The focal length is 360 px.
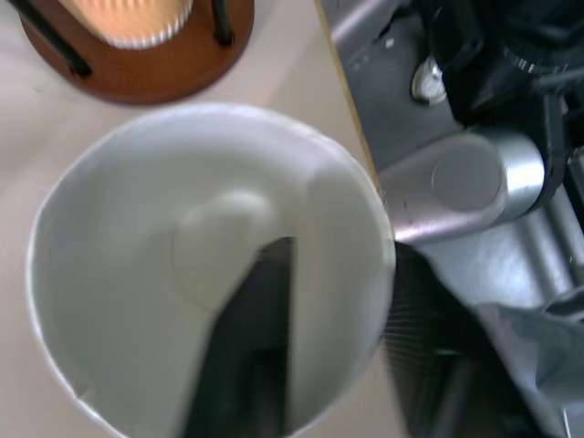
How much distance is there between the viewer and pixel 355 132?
18.3cm

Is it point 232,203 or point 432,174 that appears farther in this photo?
point 432,174

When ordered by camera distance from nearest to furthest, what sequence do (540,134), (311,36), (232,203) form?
1. (232,203)
2. (311,36)
3. (540,134)

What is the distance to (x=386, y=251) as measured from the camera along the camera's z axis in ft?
0.247

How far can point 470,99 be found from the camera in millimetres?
265

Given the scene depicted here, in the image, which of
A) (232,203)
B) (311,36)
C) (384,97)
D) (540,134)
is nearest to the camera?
(232,203)

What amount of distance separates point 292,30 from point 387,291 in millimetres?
163

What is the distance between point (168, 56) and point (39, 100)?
0.065 m

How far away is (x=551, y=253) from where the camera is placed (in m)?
1.012

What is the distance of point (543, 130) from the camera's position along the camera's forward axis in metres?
0.240

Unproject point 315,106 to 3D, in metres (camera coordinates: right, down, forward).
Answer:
(0.012, -0.058, 0.183)

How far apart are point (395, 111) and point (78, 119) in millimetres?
924

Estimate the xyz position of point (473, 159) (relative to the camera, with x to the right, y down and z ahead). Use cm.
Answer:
(13.1, -4.5, 26.1)

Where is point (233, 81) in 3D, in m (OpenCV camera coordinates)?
(-0.030, -0.071, 0.182)

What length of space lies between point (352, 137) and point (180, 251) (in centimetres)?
10.2

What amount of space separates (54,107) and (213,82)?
78mm

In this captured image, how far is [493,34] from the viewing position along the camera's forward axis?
0.724ft

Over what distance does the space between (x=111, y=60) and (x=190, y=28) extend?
4.2 centimetres

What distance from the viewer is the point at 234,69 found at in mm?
183

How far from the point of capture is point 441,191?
0.285 meters

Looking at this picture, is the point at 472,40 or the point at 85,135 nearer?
the point at 85,135

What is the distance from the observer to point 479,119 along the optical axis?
10.86 inches

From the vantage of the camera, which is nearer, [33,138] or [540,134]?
[33,138]
